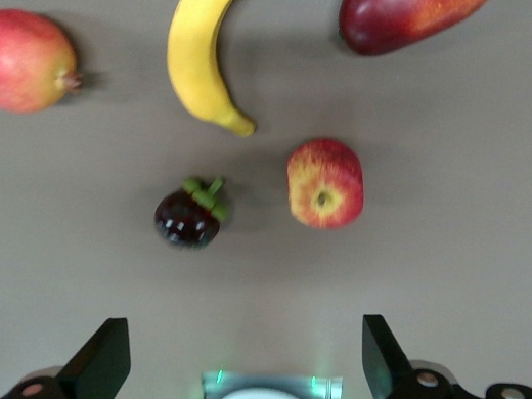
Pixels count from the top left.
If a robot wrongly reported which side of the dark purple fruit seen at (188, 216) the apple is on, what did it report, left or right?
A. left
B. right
A.

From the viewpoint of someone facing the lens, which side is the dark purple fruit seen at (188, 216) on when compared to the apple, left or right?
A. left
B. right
B.

